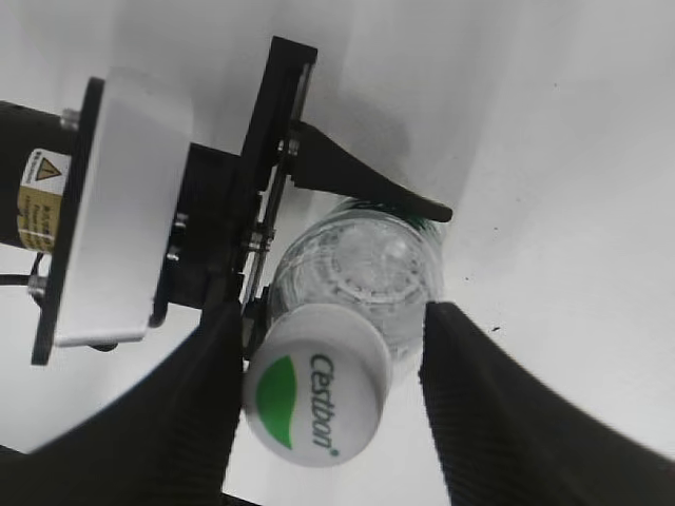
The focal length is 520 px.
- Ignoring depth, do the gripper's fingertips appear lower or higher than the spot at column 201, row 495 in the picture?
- higher
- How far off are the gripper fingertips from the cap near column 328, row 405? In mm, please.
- around 20 mm
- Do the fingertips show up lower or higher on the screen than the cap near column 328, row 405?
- higher
